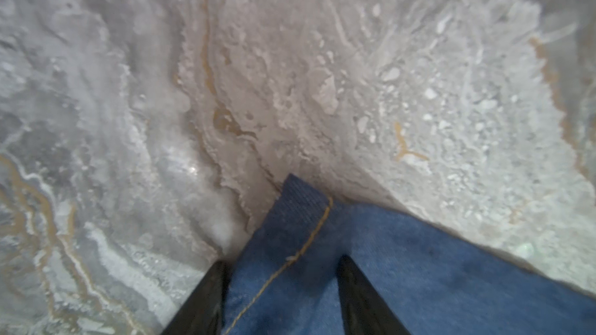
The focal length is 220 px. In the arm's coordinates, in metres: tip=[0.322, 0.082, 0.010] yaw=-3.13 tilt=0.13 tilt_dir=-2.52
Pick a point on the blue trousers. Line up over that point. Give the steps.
Blue trousers: pixel (449, 289)
Where the gripper would land: (282, 267)
Gap right in the image ≈ 0.079 m
Gap up in the image ≈ -0.017 m
Image right, in the arm's axes = (cos(yaw), sin(yaw)) = (cos(-3.13), sin(-3.13)) = (-1.000, -0.012)
Image up, in the arm's axes = (-sin(yaw), cos(yaw)) = (0.012, -1.000)
Move = gap right × image right + gap up × image up = 0.079 × (-1.000, -0.012) + (-0.017) × (0.012, -1.000) = (-0.079, 0.016) m
New position = tip + move = (0.322, 0.082) + (-0.079, 0.016) = (0.243, 0.098) m
Distance to move = √((-0.079)² + 0.016²) = 0.081 m
Lined up before moving (within 0.02 m)? 0.081 ≥ 0.02, so no
